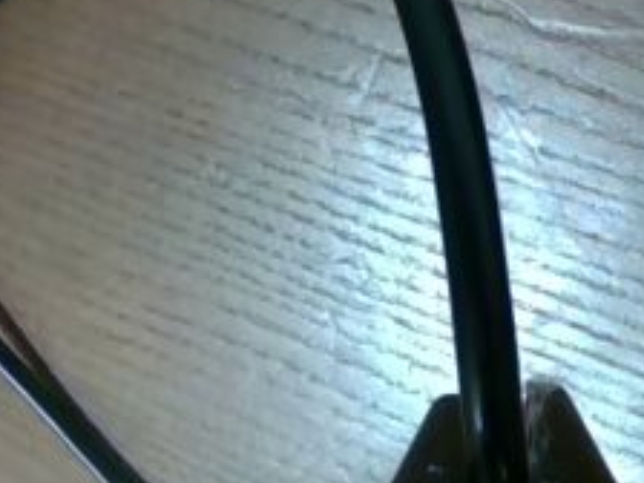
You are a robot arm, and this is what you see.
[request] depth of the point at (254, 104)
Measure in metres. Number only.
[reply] 0.155
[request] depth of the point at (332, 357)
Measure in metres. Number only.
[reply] 0.168
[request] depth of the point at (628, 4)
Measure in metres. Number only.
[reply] 0.119
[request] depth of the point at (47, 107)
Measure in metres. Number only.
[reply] 0.176
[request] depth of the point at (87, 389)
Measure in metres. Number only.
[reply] 0.201
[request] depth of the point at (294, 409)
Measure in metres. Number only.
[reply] 0.177
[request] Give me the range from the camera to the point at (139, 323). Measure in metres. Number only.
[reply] 0.187
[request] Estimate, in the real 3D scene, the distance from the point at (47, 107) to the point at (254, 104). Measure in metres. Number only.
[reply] 0.044
